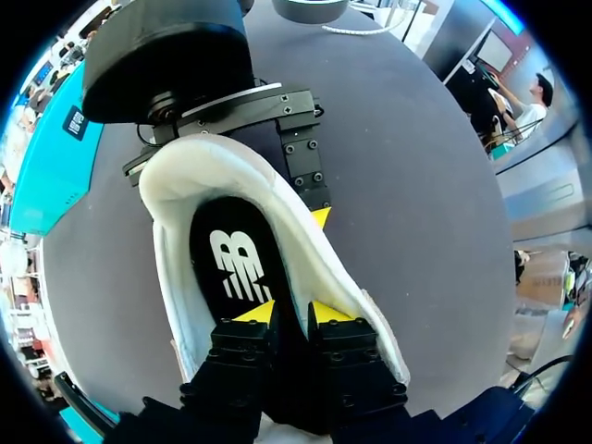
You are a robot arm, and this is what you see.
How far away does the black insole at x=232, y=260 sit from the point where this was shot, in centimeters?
12.2
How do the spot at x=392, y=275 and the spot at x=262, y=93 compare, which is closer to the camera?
spot at x=262, y=93
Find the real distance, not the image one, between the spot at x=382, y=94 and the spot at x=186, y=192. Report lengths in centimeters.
26.1
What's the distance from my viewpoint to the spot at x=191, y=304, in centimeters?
8.9
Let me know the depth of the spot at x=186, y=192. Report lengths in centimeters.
7.3
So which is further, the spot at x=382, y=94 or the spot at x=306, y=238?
spot at x=382, y=94
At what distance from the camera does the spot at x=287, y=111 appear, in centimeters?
8.9
